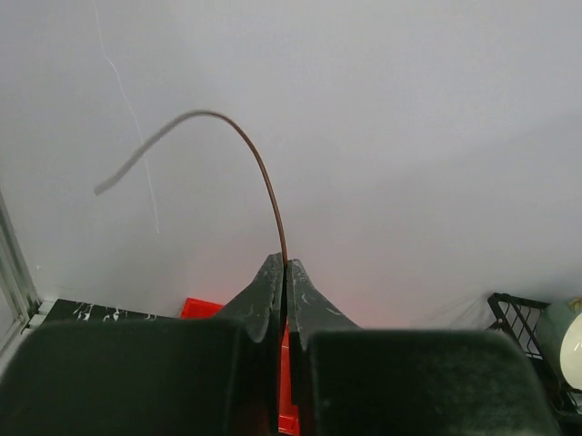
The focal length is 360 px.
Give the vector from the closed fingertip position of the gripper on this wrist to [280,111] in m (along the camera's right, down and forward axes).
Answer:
(-0.012, -0.149, 0.269)

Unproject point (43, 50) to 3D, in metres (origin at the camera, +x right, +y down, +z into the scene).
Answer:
(-0.267, -0.184, 0.376)

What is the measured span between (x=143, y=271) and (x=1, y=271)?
8.56 inches

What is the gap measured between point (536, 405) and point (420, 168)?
0.470 metres

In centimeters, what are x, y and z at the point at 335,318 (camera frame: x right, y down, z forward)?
(1.0, 2.4, 8.7)

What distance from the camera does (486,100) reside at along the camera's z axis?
0.410m

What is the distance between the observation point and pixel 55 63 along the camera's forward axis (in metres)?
0.385

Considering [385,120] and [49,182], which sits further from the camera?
[49,182]

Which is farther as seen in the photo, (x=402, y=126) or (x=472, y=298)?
(x=472, y=298)

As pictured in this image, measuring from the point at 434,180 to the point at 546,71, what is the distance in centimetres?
16.9

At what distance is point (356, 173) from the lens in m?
0.474

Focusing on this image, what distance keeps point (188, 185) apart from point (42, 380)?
0.478m

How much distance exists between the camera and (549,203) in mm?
504

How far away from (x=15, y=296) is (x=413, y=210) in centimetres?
68.6

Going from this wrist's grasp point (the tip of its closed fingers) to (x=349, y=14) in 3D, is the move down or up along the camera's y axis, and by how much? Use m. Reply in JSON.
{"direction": "up", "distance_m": 0.228}

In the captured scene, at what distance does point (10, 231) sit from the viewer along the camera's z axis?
1.778ft

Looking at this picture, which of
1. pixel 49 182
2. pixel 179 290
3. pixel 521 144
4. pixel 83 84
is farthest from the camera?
pixel 179 290

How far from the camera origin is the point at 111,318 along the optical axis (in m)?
0.664

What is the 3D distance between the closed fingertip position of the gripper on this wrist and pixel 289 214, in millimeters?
372

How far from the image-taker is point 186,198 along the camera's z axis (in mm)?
503

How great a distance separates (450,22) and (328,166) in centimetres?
20.5

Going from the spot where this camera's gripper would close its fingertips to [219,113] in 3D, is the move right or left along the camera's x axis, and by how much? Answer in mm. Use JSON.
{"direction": "left", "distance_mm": 84}

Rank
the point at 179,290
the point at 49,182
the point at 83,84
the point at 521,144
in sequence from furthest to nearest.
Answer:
the point at 179,290
the point at 49,182
the point at 521,144
the point at 83,84

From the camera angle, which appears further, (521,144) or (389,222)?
(389,222)

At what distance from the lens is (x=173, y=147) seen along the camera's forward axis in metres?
0.450

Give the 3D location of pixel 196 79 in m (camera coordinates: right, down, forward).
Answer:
(-0.107, -0.159, 0.395)

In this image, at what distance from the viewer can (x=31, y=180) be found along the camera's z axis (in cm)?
48.7
